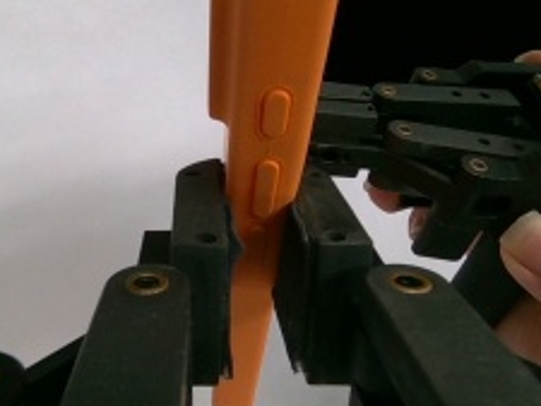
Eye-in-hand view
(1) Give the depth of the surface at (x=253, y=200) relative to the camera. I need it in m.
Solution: 0.094 m
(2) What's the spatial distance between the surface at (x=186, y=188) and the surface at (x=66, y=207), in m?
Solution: 0.165 m
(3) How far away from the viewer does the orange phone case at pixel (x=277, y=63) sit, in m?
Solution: 0.078 m
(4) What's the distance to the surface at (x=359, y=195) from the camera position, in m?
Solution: 0.423 m
